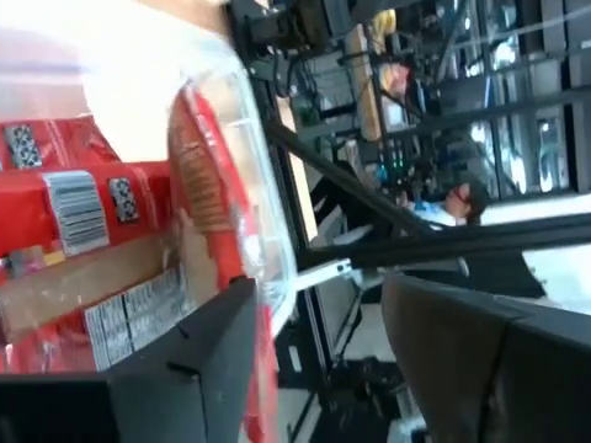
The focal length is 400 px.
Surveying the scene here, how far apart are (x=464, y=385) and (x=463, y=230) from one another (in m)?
0.617

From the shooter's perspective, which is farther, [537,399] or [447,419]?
[447,419]

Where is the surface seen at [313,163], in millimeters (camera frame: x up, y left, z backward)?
(94, -28, -646)

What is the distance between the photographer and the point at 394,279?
101mm

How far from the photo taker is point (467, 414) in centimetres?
6.7

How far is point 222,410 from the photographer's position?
7.1 cm

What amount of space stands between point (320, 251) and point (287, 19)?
0.372 metres

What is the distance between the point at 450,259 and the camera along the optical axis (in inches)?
25.43

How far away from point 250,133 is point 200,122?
9.9cm

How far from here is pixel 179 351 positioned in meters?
0.064

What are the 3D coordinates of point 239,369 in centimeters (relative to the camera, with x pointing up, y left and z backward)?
(-3.1, 1.2, -8.2)

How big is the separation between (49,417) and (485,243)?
66.7 cm

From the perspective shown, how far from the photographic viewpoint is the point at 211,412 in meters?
0.064

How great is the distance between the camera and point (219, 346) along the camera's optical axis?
0.221 feet

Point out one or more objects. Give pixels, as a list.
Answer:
- bags (31, 211)

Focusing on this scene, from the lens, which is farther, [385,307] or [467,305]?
[385,307]

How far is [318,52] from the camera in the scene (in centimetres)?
60.6

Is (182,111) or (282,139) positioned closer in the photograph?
(182,111)
